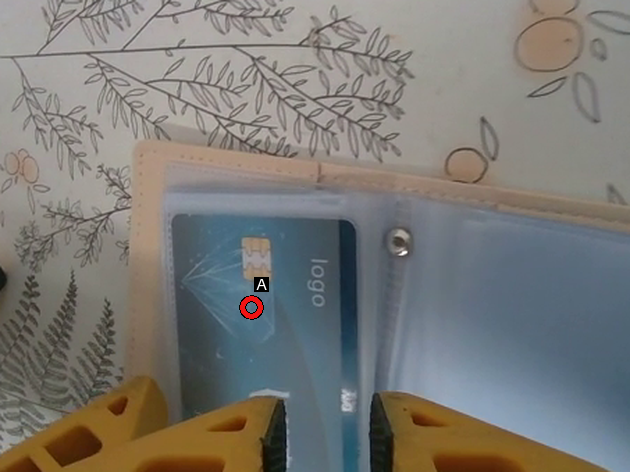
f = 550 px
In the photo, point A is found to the left of the gripper.
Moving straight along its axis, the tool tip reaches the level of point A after 4.6 cm.
